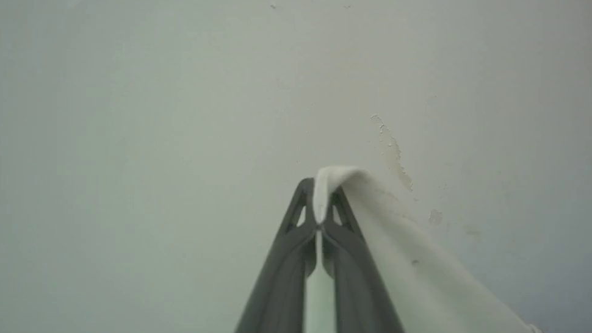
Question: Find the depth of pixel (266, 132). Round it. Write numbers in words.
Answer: Thirty-three centimetres

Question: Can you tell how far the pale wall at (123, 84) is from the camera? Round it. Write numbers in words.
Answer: Thirty-three centimetres

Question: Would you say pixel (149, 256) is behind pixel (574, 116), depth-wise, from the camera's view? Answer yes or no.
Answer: No

